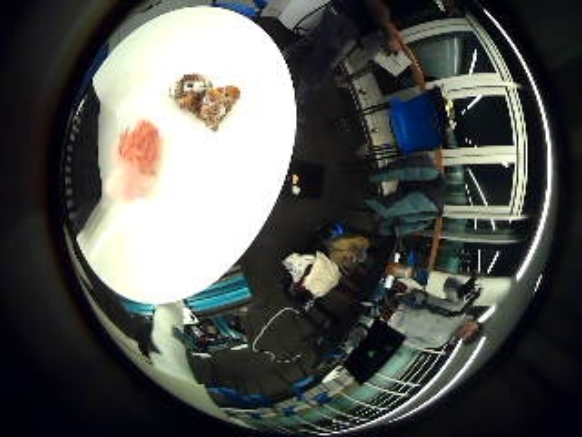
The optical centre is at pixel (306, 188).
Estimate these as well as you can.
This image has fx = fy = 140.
<question>Guess how far pixel (322, 153) is from the lens. Use inches.</question>
<answer>approx. 58.3 inches</answer>
<question>distance camera pixel (351, 181)
Use inches.</question>
<answer>approx. 69.8 inches</answer>
<question>From the camera, how far is pixel (299, 192) in inches?</question>
<answer>approx. 40.6 inches</answer>
<question>What is the depth value of pixel (270, 177) in inches?</question>
<answer>approx. 14.4 inches</answer>
<question>What's the distance to pixel (228, 93) from the camera position in inches?</question>
<answer>approx. 9.2 inches</answer>
<question>Find the depth of pixel (295, 212). Use inches.</question>
<answer>approx. 49.1 inches</answer>
